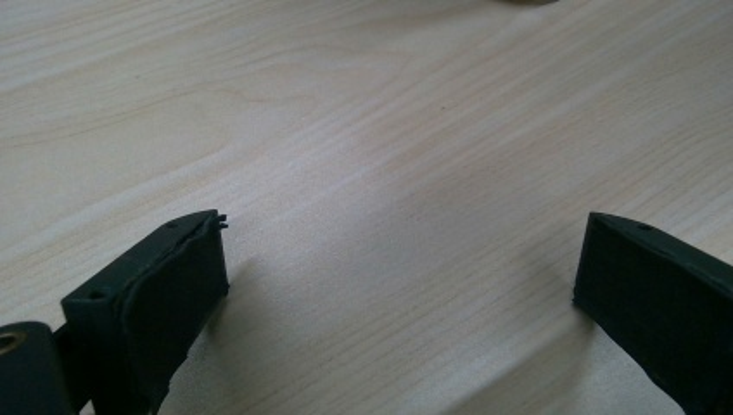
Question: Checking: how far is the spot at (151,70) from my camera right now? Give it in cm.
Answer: It's 13.2 cm away.

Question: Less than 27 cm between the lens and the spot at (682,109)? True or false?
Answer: True

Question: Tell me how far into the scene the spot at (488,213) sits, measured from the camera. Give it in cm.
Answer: I'd say 10.6 cm.

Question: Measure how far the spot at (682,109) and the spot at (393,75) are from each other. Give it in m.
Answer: It's about 0.096 m.

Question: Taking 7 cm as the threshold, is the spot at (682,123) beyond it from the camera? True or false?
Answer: True

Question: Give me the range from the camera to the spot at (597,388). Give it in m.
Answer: Depth: 0.086 m.

